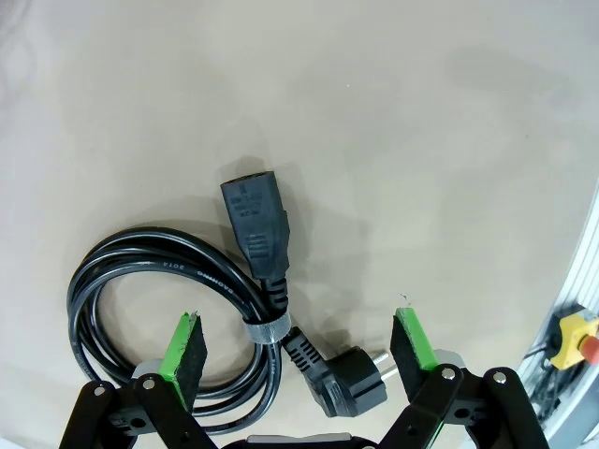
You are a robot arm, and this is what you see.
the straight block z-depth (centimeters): 14
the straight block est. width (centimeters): 2
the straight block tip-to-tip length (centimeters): 5
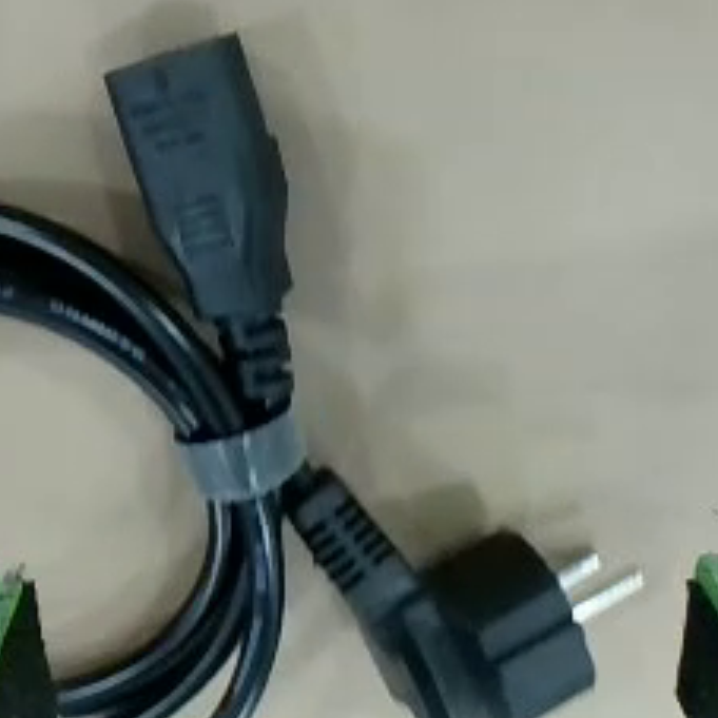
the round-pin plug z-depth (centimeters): 20
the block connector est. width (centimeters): 2
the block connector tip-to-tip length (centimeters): 6
